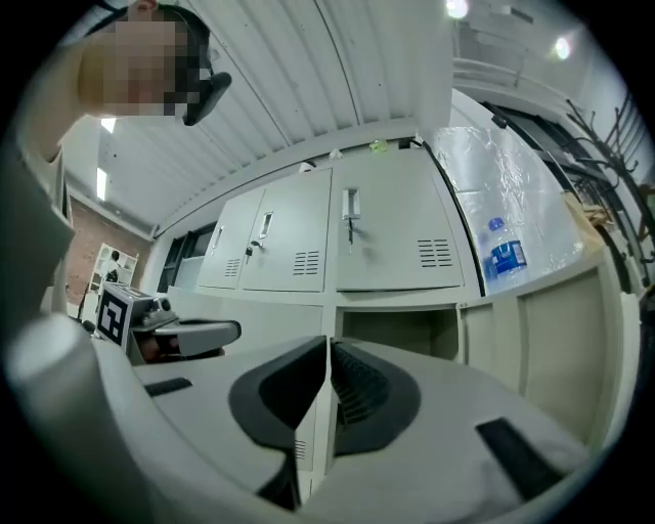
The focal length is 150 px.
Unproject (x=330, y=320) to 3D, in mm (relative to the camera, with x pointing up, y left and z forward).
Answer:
(-127, -4, 307)

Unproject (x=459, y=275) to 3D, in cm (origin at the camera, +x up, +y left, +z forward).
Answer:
(-3.2, -25.5, 24.7)

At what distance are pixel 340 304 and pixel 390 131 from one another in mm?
1426

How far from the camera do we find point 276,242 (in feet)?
1.45

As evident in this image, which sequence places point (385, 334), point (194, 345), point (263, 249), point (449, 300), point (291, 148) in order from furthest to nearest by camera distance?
1. point (291, 148)
2. point (385, 334)
3. point (263, 249)
4. point (449, 300)
5. point (194, 345)

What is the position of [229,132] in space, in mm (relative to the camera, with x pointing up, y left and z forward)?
(1291, 995, 1142)

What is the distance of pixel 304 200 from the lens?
46.6 centimetres

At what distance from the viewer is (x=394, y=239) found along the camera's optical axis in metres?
0.31

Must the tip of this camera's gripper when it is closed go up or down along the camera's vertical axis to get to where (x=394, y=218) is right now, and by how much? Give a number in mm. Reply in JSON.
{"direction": "up", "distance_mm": 145}

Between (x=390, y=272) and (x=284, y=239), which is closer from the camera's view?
(x=390, y=272)

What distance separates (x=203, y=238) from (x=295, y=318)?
3041 millimetres

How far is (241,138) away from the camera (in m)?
1.23

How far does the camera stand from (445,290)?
250 millimetres

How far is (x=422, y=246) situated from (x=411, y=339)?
0.48 metres

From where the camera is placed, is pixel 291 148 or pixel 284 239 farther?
pixel 291 148

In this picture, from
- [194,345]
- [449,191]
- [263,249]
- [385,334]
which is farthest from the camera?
[385,334]

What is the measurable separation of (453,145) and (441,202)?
0.855 feet

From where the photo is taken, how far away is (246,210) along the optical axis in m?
0.57

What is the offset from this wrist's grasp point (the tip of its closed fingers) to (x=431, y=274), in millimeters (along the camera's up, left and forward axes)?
(24, -206, 157)

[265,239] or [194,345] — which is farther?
[265,239]

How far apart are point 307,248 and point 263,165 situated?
1.60m

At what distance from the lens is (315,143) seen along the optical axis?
1250 millimetres

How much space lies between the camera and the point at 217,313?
1.255 ft

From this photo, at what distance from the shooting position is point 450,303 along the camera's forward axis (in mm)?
239

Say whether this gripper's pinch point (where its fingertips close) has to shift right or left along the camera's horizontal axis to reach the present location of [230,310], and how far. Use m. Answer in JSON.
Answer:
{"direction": "left", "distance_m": 0.229}

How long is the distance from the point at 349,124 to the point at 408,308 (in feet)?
5.18

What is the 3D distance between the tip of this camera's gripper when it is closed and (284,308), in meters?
0.24
